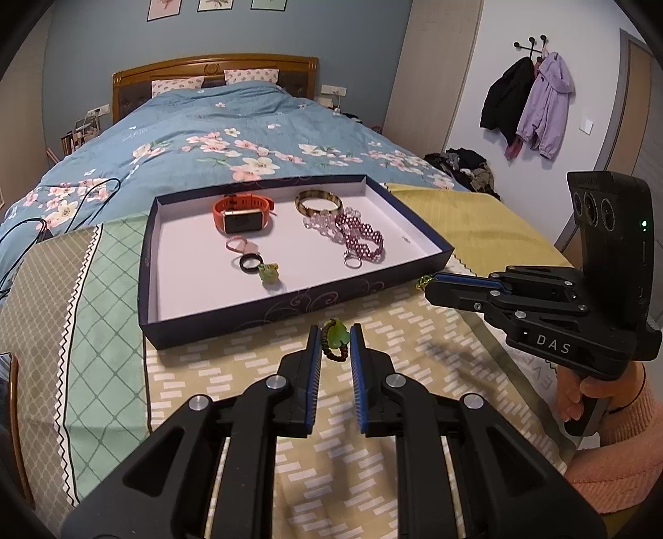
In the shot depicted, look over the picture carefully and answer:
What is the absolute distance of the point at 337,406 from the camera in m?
0.15

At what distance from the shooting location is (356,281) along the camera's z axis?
0.20 m

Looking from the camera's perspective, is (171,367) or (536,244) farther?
(536,244)

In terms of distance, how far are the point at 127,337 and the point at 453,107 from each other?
2.25m

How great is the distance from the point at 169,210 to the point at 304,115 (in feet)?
4.30

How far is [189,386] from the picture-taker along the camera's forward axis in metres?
0.13

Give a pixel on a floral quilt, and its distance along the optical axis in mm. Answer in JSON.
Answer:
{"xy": [206, 137], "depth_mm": 638}

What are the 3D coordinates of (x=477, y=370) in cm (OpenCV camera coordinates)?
(12.2, 8.8, 18.0)

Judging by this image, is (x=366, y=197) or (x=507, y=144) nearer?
(x=366, y=197)

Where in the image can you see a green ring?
(268, 274)

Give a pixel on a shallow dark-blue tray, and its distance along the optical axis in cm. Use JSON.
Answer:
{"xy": [256, 311], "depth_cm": 16.8}

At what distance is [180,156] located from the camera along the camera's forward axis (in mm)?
486

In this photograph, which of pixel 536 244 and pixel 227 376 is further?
pixel 536 244

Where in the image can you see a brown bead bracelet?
(334,342)

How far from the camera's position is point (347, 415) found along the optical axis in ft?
0.47

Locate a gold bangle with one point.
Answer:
(318,202)

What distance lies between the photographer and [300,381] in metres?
0.08

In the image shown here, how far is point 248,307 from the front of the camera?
0.16 meters

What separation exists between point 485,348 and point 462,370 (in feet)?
0.14

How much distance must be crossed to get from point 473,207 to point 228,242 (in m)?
0.44

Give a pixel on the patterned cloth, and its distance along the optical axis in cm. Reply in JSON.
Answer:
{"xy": [373, 332], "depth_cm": 19.7}

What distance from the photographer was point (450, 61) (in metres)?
1.42

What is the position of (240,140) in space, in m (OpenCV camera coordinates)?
(-0.303, -0.412, 0.715)
